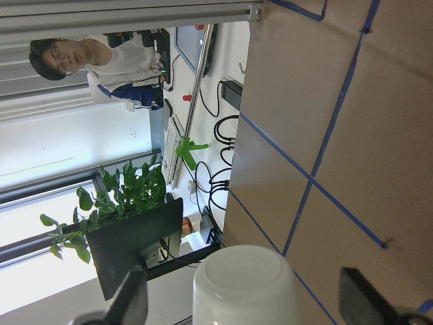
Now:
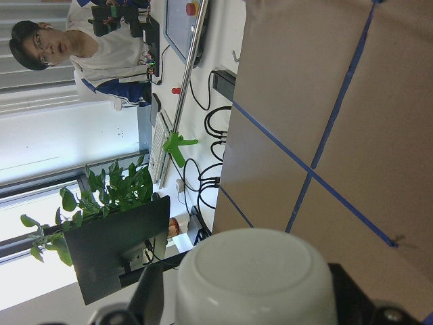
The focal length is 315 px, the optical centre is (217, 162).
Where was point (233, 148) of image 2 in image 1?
[240, 155]
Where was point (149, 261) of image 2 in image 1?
[164, 259]
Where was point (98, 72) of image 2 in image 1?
[113, 78]
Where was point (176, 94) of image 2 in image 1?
[187, 101]
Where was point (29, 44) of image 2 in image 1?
[48, 56]
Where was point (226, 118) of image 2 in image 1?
[235, 125]
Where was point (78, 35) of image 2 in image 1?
[92, 44]
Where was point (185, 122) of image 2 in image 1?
[196, 127]
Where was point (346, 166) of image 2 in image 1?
[341, 175]
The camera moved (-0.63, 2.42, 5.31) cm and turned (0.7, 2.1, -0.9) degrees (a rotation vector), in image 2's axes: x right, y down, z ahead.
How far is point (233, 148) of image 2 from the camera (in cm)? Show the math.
Match in image 1: (240, 155)
Lens distortion: small
Without the rotation = (240, 155) rotated by (-0.7, -2.1, 0.9) degrees = (228, 159)
Parallax in y = 159 - 148 = 11 px
Pixels from centre = 159 - 162 = -3 px
Depth = (focal length × move down - pixels from centre × move ahead) / parallax = (315 × 2.42 - (-3) × 5.31) / 11 = (762.3 - (-15.93)) / 11 = 778.23 / 11 = 70.7 cm
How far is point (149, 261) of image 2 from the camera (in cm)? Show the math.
Match in image 1: (164, 259)
Lens distortion: small
Without the rotation = (164, 259) rotated by (-0.7, -2.1, 0.9) degrees = (150, 263)
Parallax in y = 263 - 261 = 2 px, too small to triangulate
Depth by eye ≈ 116.3 cm
